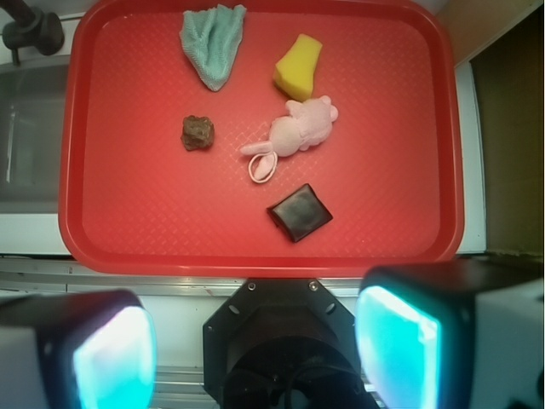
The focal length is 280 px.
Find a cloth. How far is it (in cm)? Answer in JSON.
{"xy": [212, 43], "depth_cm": 27.3}
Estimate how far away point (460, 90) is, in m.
0.302
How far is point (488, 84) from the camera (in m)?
0.285
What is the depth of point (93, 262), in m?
0.265
